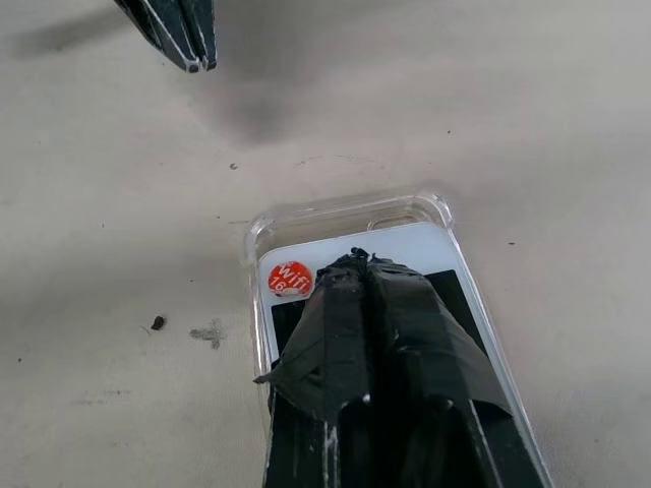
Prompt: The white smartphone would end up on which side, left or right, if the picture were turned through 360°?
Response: right

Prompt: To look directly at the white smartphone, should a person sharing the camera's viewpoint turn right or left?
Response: right

